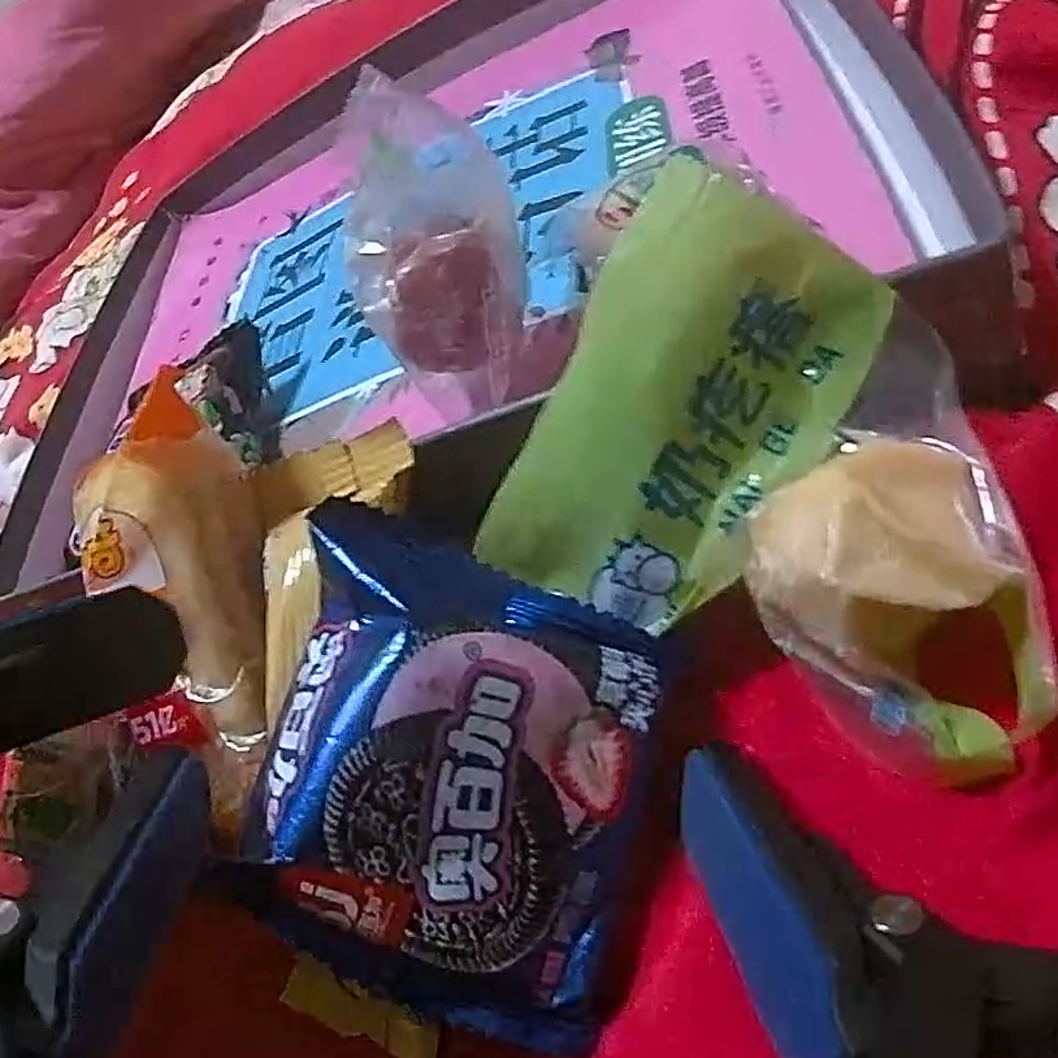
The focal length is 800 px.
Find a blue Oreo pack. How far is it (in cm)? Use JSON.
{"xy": [445, 811], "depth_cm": 10.6}
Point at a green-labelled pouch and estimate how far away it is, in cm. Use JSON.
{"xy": [733, 329], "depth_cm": 10.2}
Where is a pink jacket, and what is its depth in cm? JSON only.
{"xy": [83, 65], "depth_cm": 65.6}
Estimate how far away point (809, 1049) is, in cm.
6.3
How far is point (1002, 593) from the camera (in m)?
0.078
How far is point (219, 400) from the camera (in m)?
0.215
